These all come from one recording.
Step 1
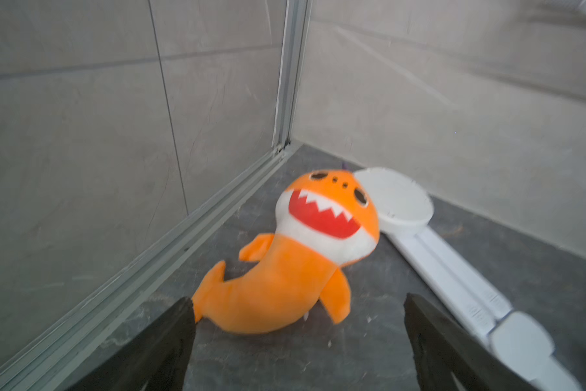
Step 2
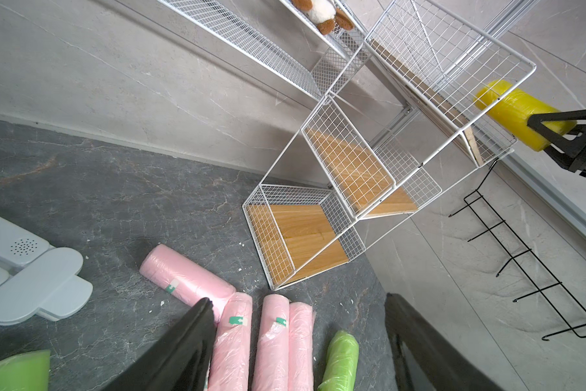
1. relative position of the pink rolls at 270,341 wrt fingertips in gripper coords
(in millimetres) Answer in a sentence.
It needs 48 millimetres left, 263 millimetres down and 138 millimetres forward.
